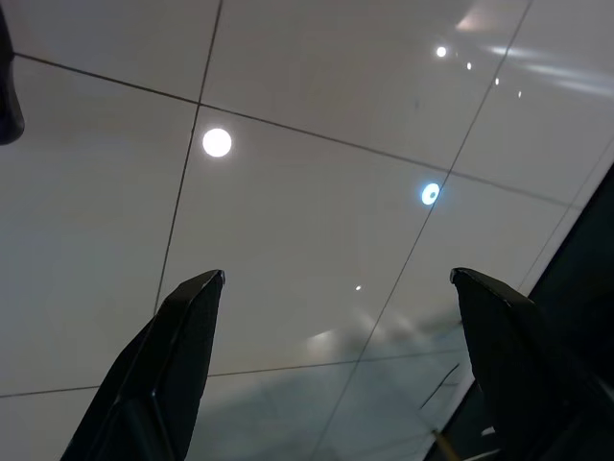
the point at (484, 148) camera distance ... 0.883 meters
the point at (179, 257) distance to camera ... 0.726 meters
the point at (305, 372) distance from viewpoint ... 0.978 meters
